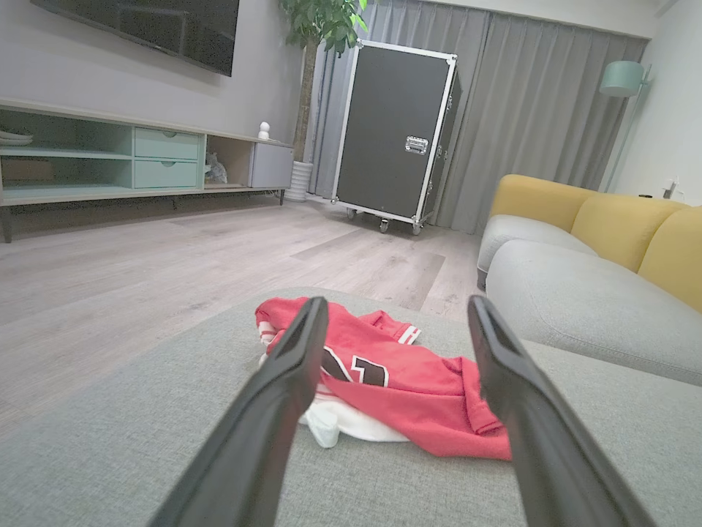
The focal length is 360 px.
Question: Estimate how far from the lens the spot at pixel (170, 265) is. Answer in a sentence.
Answer: Along the camera's viewing axis, the spot at pixel (170, 265) is 1.50 m out.

Question: What's the depth to the spot at pixel (152, 446)? Answer in a sentence.
Answer: Seen from the camera, the spot at pixel (152, 446) lies at a depth of 0.24 m.

Question: please estimate depth for the spot at pixel (301, 255)
Answer in a sentence.
Answer: Along the camera's viewing axis, the spot at pixel (301, 255) is 1.89 m out.

